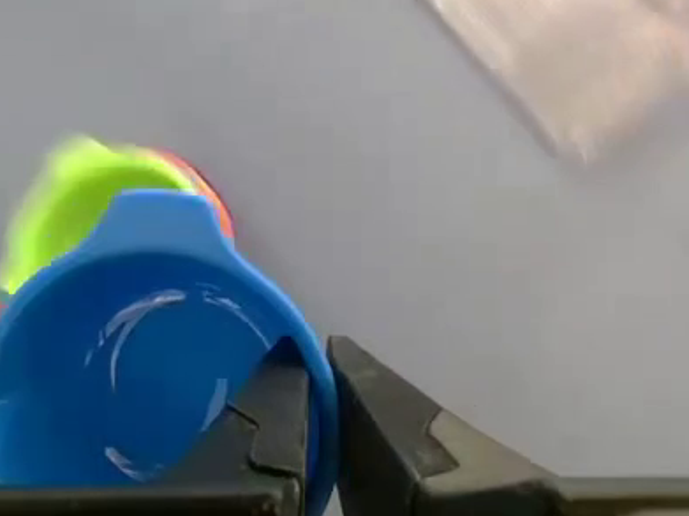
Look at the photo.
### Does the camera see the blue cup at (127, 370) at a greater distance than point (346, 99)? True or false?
false

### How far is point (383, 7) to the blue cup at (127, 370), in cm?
23.8 centimetres

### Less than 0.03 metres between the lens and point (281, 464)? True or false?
false

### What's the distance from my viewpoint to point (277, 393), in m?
0.079 metres

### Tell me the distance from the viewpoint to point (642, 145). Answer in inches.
10.4 inches

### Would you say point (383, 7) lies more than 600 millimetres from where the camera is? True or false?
false

